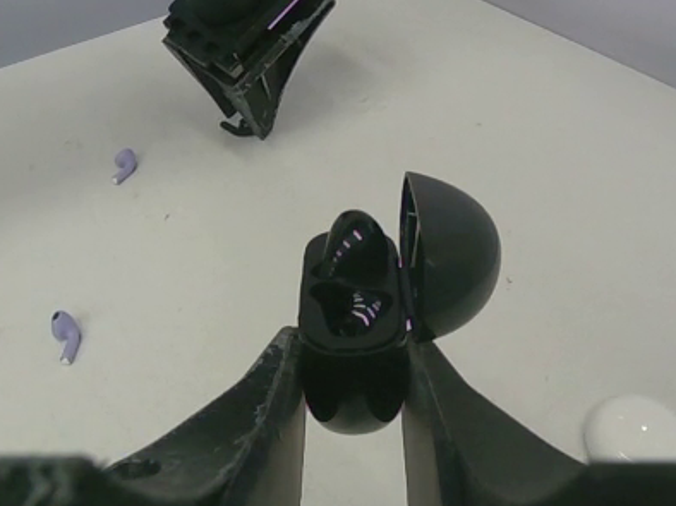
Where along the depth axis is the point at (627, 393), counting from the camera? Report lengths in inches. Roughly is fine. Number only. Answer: 14
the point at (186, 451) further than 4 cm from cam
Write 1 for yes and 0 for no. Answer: 1
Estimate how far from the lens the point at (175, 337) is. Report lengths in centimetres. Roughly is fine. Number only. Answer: 39
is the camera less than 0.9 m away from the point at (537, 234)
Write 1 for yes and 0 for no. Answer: 1
